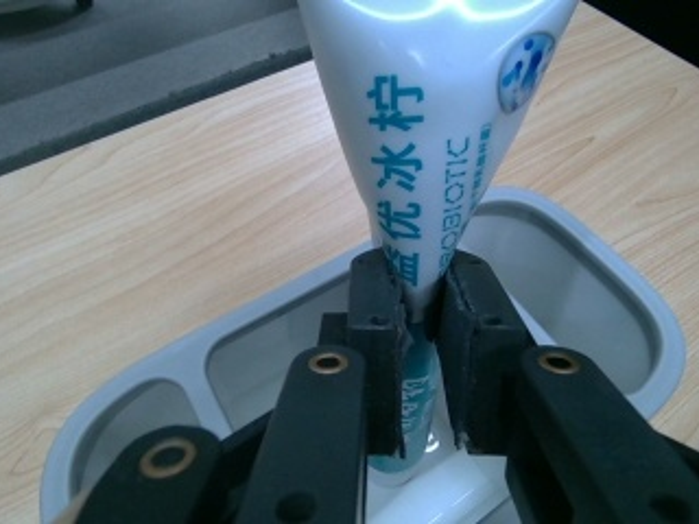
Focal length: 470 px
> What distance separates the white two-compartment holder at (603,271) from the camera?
13.2 cm
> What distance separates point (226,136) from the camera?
32.1 cm
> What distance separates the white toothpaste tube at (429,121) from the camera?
6.0 cm
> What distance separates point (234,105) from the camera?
33.9 cm
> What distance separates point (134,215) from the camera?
28.5 cm
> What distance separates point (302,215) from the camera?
28.4 cm
